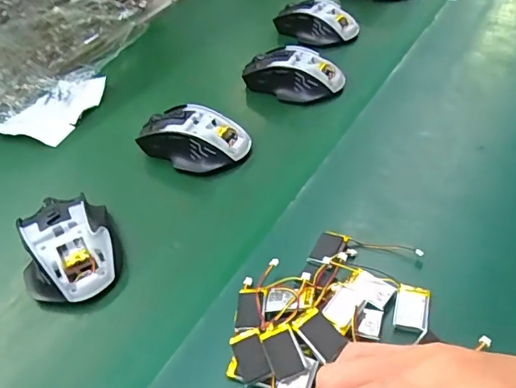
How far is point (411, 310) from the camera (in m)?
0.31
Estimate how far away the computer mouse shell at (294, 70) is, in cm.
53.9
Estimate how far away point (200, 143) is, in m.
0.45
